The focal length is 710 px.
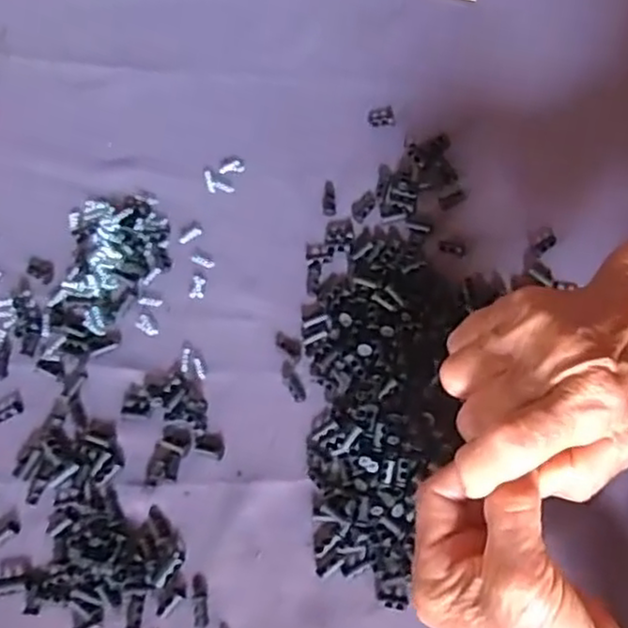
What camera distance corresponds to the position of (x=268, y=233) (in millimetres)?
456

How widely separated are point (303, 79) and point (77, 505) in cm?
29.6

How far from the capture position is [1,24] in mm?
540

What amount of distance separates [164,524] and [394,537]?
0.128 meters

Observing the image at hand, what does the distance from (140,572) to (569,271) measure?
11.63 inches

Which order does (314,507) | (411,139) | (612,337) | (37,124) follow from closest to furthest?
(612,337) < (314,507) < (411,139) < (37,124)

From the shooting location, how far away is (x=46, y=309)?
0.467 m

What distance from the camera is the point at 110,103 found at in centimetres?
50.7

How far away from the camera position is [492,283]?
16.49 inches

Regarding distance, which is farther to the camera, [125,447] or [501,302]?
[125,447]

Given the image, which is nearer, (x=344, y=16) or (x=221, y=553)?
(x=221, y=553)

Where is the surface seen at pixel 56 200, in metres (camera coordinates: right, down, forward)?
(-0.161, -0.075, 0.491)

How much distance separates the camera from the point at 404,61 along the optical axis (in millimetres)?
473

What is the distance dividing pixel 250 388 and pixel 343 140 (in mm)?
171

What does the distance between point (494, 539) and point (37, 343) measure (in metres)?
0.309

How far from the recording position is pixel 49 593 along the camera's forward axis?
41.6cm

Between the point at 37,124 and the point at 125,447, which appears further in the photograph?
the point at 37,124

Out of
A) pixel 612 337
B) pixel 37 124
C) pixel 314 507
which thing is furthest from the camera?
pixel 37 124

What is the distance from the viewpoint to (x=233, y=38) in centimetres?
49.8

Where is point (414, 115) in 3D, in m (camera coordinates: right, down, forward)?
(0.069, -0.132, 0.460)

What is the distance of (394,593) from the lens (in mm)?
379

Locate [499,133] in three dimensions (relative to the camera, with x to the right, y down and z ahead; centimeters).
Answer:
(12.4, -11.9, 44.9)

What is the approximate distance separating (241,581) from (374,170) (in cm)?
25.4
